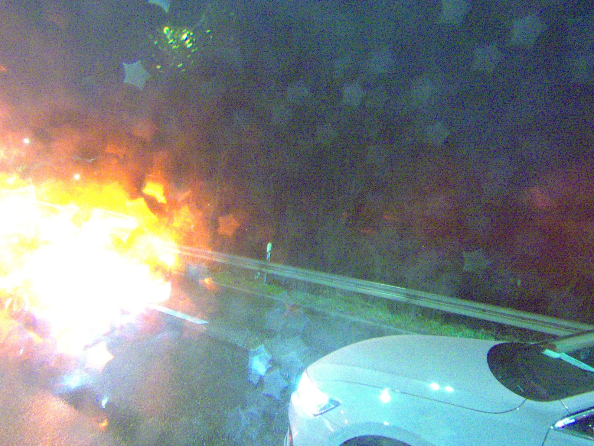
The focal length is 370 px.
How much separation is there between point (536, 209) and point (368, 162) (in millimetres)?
6435

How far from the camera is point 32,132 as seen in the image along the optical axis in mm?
36406

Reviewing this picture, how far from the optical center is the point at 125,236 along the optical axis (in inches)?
190

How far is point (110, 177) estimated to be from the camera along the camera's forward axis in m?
21.8

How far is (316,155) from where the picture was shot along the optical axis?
1322 cm

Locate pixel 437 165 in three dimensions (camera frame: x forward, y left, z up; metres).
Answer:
(12.40, -4.67, 1.83)

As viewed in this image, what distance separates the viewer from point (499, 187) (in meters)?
23.5

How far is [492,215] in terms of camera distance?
24.0 m

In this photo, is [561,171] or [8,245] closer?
[8,245]

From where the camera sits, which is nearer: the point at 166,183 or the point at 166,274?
the point at 166,274

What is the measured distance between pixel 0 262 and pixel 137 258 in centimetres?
171

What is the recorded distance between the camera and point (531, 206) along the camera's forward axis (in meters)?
14.0

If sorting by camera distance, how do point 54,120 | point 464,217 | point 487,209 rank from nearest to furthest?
point 487,209, point 464,217, point 54,120

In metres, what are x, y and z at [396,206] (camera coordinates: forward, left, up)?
(12.62, -3.39, 0.53)

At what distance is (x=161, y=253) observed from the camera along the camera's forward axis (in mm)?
4974

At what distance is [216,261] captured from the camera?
35.5 ft

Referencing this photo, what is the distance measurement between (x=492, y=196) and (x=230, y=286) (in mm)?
20457

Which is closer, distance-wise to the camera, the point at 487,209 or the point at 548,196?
the point at 548,196

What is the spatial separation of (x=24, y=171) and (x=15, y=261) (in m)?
36.0

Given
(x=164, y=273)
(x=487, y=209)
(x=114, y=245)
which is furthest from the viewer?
(x=487, y=209)

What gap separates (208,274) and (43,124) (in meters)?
31.4

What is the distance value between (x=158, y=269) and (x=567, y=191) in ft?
47.5

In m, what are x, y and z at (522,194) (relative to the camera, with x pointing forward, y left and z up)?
(13.92, -8.38, 0.99)
